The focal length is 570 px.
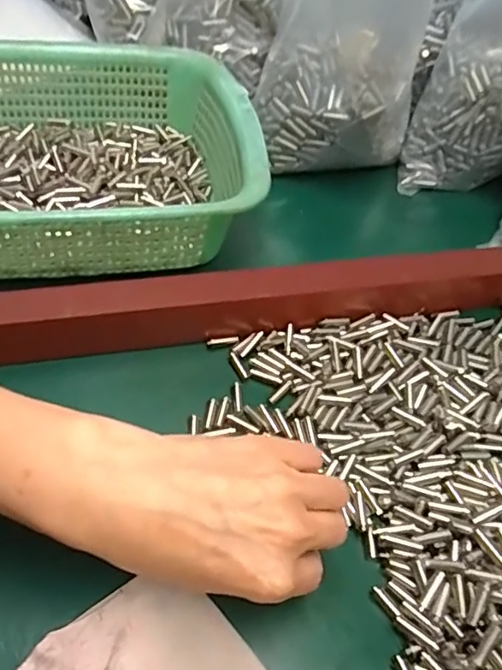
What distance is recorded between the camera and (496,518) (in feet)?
0.965

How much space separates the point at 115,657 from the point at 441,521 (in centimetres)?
17.2

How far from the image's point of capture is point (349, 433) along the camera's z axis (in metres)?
0.333

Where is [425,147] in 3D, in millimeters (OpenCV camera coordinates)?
(146, -157, 502)

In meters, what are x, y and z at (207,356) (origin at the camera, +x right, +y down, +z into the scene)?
(-0.029, 0.015, 0.366)

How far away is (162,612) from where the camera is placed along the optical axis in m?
0.256

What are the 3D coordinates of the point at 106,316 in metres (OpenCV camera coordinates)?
(-0.087, -0.011, 0.332)

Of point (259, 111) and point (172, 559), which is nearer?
point (172, 559)

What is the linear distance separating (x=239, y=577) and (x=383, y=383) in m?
0.184

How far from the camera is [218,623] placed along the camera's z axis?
0.257m

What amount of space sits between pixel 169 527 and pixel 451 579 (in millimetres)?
146

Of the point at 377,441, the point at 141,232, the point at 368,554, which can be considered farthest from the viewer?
the point at 141,232

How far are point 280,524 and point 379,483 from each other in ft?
0.372

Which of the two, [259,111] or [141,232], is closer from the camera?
[141,232]

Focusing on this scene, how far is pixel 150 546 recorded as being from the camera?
0.689 ft

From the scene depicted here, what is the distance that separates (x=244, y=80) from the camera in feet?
1.658

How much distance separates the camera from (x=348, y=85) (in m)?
0.454

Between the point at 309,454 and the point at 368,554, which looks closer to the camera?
the point at 309,454

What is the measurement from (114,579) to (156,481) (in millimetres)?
84

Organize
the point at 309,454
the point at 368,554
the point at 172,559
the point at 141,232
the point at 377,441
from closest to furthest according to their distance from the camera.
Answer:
the point at 172,559 < the point at 309,454 < the point at 368,554 < the point at 377,441 < the point at 141,232

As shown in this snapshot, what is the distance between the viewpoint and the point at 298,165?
19.44 inches

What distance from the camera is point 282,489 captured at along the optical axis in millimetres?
225

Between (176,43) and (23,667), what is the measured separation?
18.35 inches
